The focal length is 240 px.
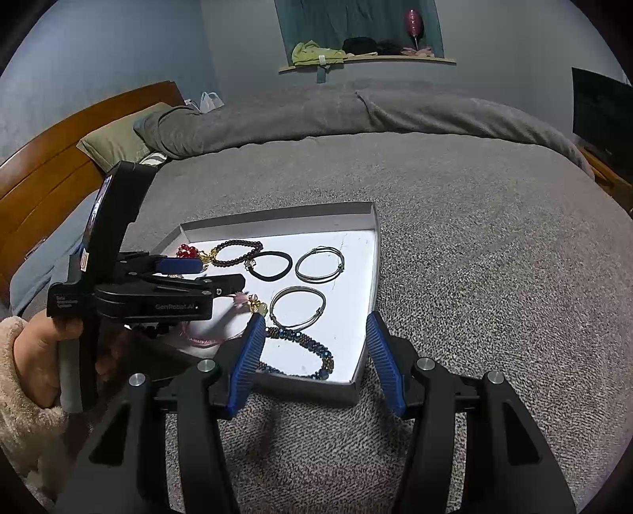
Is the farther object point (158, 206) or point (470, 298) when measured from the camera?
point (158, 206)

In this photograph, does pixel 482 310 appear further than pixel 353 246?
No

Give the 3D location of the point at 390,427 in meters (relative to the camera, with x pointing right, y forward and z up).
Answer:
(0.044, 0.111, -0.097)

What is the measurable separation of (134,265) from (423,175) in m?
0.42

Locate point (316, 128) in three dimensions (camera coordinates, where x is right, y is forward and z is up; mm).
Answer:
(9, 679, 408)

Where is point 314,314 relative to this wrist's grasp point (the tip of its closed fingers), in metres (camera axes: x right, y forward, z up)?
(0.000, 0.062, -0.007)

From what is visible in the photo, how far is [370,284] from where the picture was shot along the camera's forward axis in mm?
206

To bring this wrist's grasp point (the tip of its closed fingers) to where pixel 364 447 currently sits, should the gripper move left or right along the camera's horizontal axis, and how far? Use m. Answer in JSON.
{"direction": "right", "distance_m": 0.028}

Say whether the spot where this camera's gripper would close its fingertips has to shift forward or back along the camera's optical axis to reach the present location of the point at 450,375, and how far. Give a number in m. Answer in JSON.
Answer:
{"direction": "back", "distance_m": 0.061}

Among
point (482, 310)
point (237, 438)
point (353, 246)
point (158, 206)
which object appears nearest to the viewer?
point (237, 438)

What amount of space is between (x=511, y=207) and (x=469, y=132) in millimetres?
434

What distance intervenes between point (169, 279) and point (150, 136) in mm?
1192

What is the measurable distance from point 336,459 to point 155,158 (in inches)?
49.69

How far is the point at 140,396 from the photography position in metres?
0.05

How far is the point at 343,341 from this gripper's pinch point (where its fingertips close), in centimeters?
5.0

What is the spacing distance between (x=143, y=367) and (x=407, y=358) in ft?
0.75

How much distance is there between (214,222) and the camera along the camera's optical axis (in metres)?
0.32

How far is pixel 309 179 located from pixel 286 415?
1.270ft

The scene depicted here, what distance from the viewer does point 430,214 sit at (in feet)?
0.90

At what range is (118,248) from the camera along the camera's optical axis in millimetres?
122

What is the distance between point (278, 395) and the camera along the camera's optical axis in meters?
0.14

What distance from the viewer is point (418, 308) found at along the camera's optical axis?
174 millimetres

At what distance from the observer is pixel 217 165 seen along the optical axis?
26.16 inches

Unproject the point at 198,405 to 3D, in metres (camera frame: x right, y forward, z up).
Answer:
(-0.034, 0.057, -0.043)

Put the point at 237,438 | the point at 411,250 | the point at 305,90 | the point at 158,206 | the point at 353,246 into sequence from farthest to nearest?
the point at 305,90, the point at 158,206, the point at 353,246, the point at 411,250, the point at 237,438

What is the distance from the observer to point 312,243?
271 mm

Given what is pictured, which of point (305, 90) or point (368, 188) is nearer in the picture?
point (368, 188)
